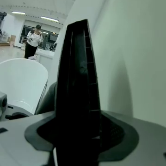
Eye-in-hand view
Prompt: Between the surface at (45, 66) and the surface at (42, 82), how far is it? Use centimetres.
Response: Straight line: 81.2 cm.

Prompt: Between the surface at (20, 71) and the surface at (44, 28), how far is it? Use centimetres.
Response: Straight line: 584.4 cm.

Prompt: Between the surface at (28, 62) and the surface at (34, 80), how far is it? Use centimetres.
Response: Straight line: 40.9 cm.

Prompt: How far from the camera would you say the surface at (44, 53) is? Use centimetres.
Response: I'd say 125.4 cm.

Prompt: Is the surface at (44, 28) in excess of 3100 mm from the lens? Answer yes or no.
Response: yes

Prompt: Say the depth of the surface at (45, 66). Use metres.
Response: Its depth is about 1.382 m.

